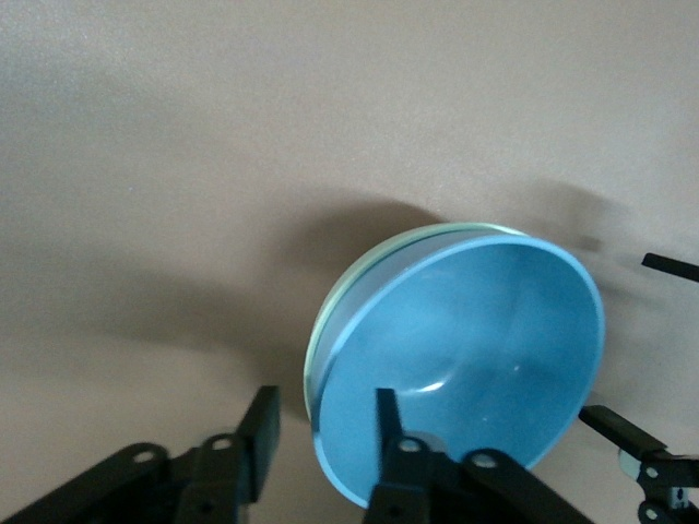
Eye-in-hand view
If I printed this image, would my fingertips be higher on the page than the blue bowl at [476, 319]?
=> No.
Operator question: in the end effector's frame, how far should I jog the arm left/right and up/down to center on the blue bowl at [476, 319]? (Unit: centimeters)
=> You'd move 7.6 centimeters right and 2.9 centimeters up.
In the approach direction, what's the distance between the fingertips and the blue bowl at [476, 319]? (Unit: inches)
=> 2.5 inches.
